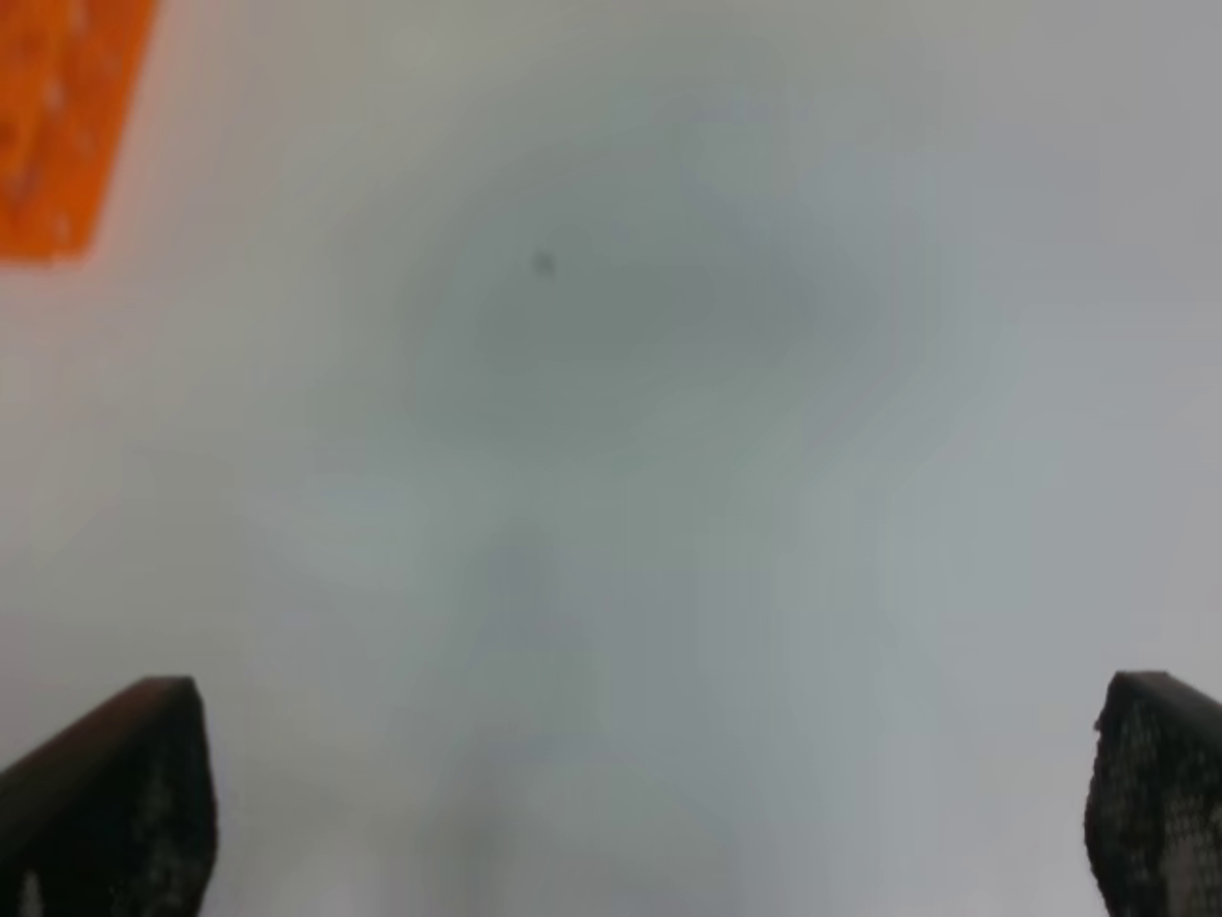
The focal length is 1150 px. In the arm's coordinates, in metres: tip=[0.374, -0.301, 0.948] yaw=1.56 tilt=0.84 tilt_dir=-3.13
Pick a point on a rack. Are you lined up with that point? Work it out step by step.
Rack: at (58, 115)
Where the gripper would land if lowered straight down: below the picture
Gap right in the picture ≈ -0.190 m
Gap up in the picture ≈ 0.248 m
Picture right, in the arm's axes = (cos(yaw), sin(yaw)) = (cos(1.56), sin(1.56)) = (0.011, 1.000)
Picture up, in the arm's axes = (-sin(yaw), cos(yaw)) = (-1.000, 0.011)
Move = gap right × picture right + gap up × picture up = -0.190 × (0.011, 1.000) + 0.248 × (-1.000, 0.011) = (-0.250, -0.187) m
New position = tip + move = (0.374, -0.301) + (-0.250, -0.187) = (0.124, -0.488) m
Distance to move = √((-0.250)² + (-0.187)²) = 0.312 m
Lined up (within 0.02 m)? 0.312 ≥ 0.02, so no
